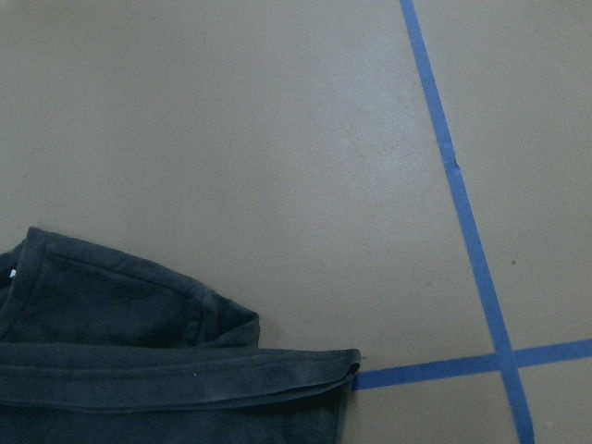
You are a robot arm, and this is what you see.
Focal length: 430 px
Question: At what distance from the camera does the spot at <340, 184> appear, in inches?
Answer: I'd estimate 12.1 in.

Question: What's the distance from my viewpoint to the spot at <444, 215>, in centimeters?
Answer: The spot at <444, 215> sits about 29.0 cm away.

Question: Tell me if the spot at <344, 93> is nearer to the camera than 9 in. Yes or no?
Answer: no

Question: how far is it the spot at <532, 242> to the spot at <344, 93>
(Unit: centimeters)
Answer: ~17.0 cm

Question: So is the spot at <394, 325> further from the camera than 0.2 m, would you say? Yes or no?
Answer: yes

